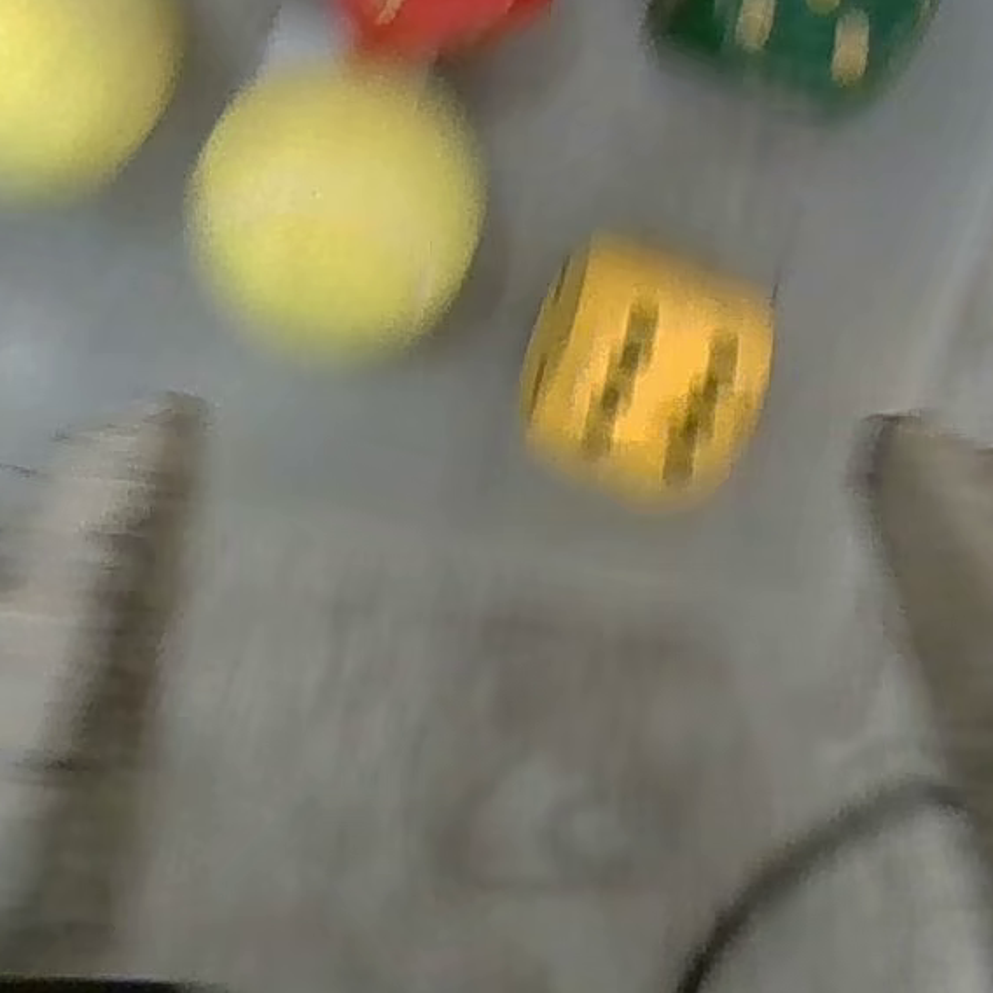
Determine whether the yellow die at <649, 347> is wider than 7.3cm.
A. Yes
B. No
B
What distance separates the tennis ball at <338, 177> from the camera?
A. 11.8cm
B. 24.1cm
B
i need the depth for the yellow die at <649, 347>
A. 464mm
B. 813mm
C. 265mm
C
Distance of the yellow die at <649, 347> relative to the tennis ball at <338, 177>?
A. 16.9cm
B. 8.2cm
B
